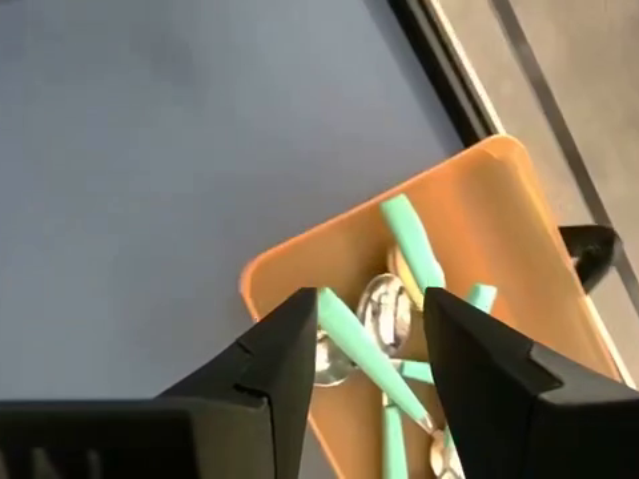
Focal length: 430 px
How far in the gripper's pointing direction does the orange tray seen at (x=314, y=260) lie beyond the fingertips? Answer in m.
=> Something like 0.155 m.
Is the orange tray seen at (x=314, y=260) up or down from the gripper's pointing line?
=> Shift down.
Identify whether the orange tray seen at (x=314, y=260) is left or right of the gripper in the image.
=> Pretty sure it's left.
